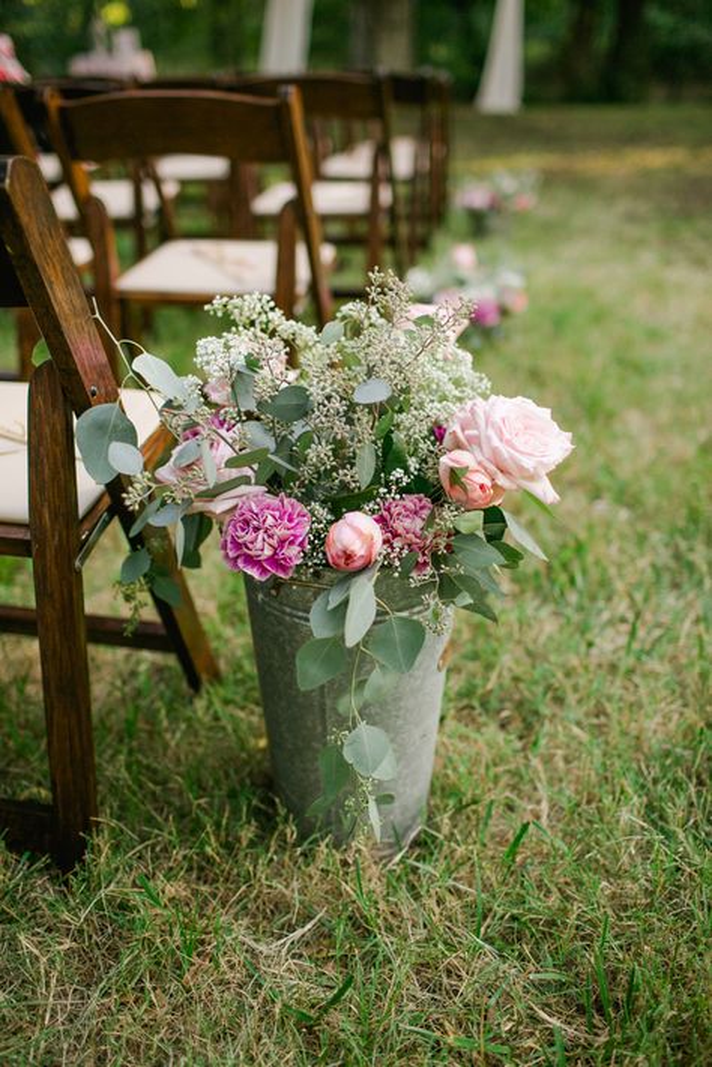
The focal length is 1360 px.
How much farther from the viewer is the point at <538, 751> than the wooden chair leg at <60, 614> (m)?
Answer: About 0.3 m
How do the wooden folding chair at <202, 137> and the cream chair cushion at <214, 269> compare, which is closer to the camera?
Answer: The wooden folding chair
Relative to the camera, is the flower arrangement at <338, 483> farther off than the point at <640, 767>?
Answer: No
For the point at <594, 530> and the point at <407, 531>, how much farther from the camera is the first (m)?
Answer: About 0.8 m
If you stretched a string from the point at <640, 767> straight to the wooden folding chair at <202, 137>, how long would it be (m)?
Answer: About 1.0 m
